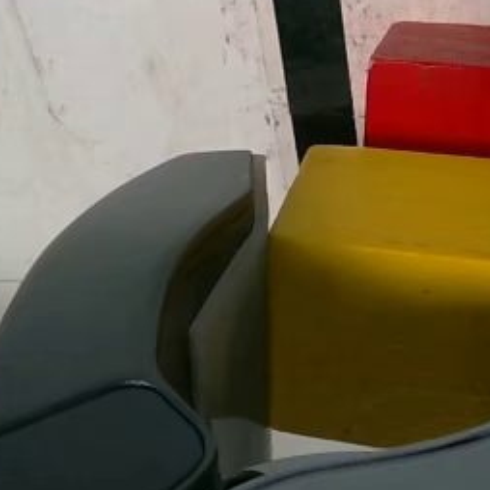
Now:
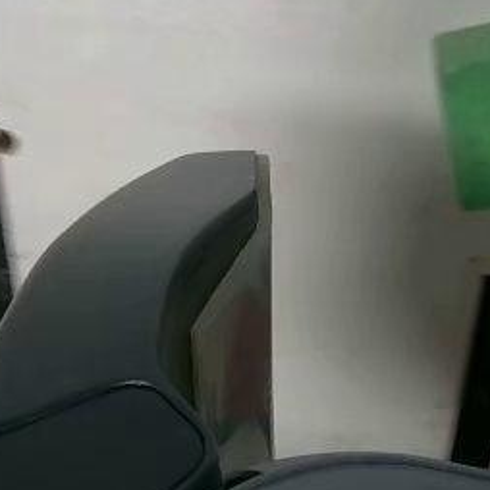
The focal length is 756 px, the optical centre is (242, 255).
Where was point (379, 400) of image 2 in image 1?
[200, 131]
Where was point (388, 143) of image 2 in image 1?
out of view
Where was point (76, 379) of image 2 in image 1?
on the gripper
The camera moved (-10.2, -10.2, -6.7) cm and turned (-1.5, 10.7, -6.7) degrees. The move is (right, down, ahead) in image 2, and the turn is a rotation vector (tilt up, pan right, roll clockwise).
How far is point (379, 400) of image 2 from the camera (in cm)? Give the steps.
Match in image 1: (200, 131)
Lens distortion: small
Without the rotation = (200, 131) rotated by (1.5, -10.7, 6.7) degrees = (72, 94)
Shift in x = 72 - 379 = -307 px
Pixels from centre = 72 - 242 = -170 px
Depth = (focal length * move right - pixels from centre * move ahead) / shift = (756 * (-10.2) - (-170) * (-6.7)) / (-307) = (-7711.2 - 1139) / (-307) = -8850.2 / (-307) = 28.8 cm
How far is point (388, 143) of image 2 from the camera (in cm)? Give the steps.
Match in image 1: out of view, so can't triangulate
Depth by eye: about 23.9 cm
